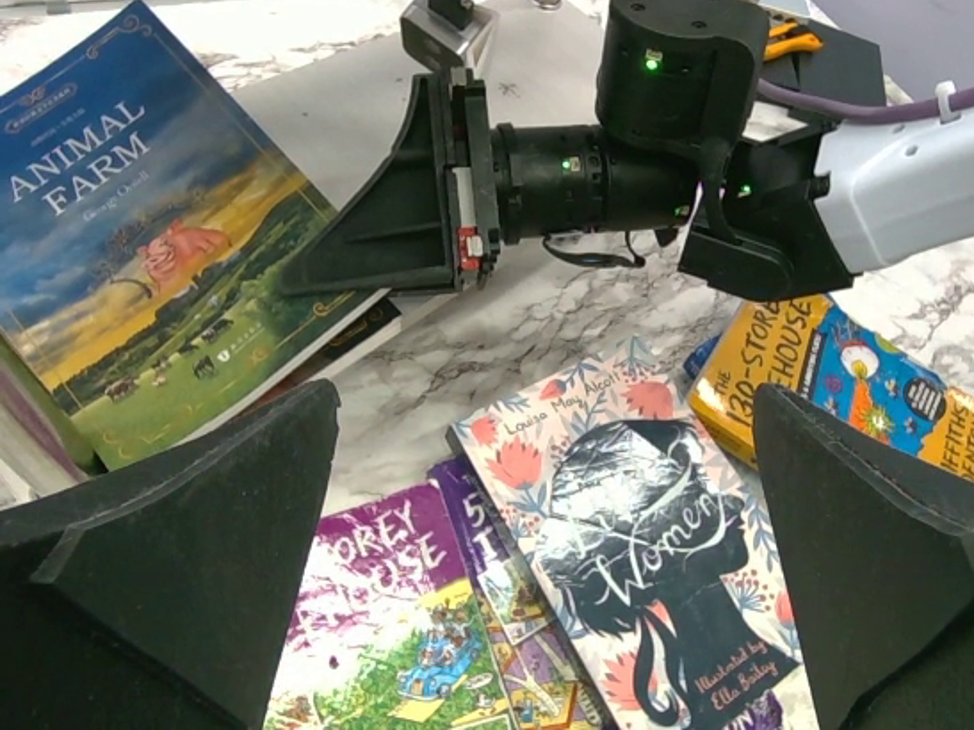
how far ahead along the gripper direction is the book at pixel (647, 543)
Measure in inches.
2.4 in
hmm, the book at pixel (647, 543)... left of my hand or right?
Right
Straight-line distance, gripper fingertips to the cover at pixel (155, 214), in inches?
10.9 in
